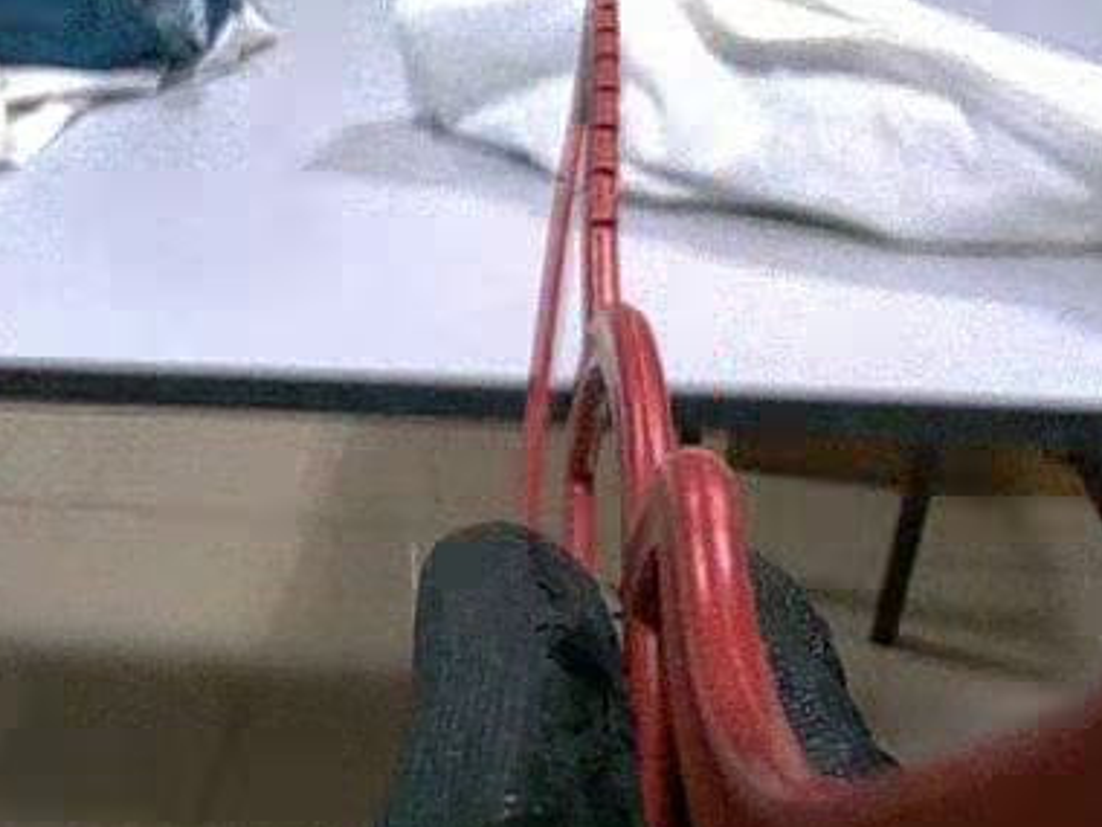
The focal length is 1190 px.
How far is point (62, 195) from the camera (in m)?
0.48
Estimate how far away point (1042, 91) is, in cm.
38.5
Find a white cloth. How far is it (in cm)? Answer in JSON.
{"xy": [796, 88], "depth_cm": 41.8}
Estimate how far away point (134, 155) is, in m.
0.51
